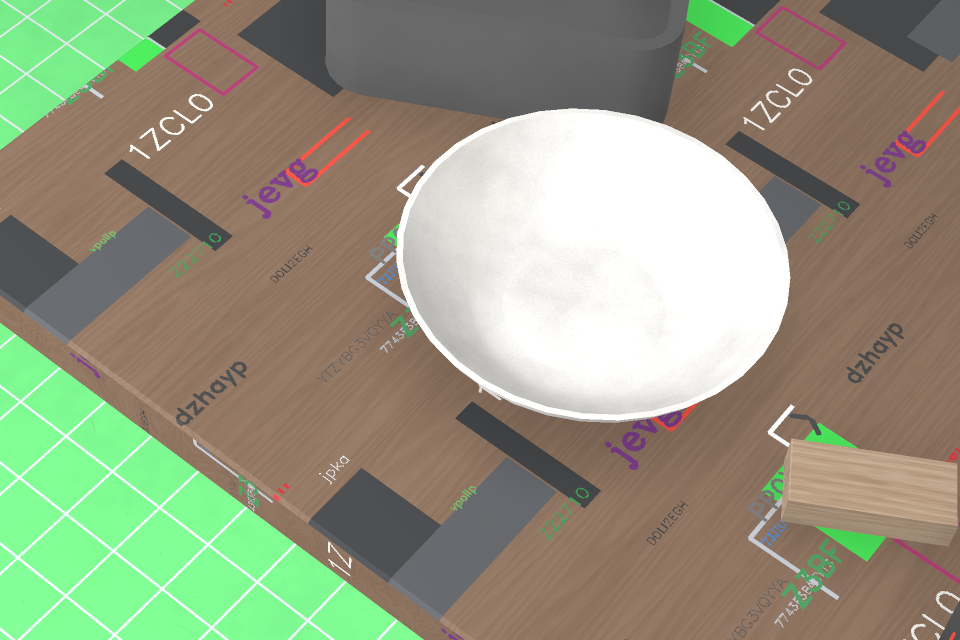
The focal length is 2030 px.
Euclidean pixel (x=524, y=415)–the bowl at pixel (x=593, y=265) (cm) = 9.3
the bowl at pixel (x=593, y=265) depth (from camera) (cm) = 98.8
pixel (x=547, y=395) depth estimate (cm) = 93.2
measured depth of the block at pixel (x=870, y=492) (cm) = 90.2
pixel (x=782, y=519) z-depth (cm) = 91.1
